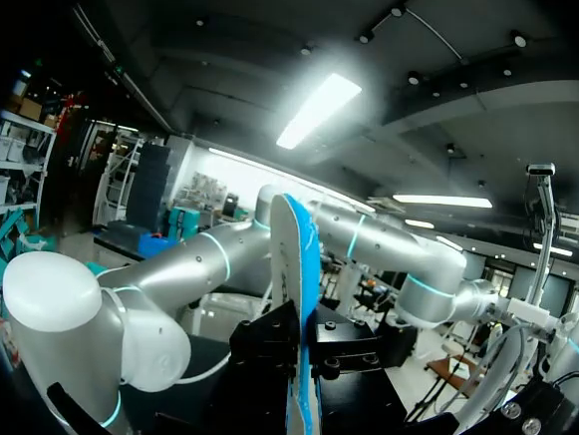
(1) The surface at (427, 115) and the surface at (261, 68): distance? Reply in plain English.
Solution: About 2.19 m.
(2) What is the distance between the surface at (338, 191) and the surface at (192, 168), measured point to point? Reply in plain English.
Solution: I get 4.76 m.
(3) Range to the surface at (427, 142)? Reply in plain English.
Solution: 3.03 m, roughly.
(4) Camera distance of the surface at (261, 68)? Reply in plain English.
Solution: I'd say 2.29 m.
(5) Give me the depth of the surface at (338, 191). Reply in plain English.
Solution: 6.39 m or so.
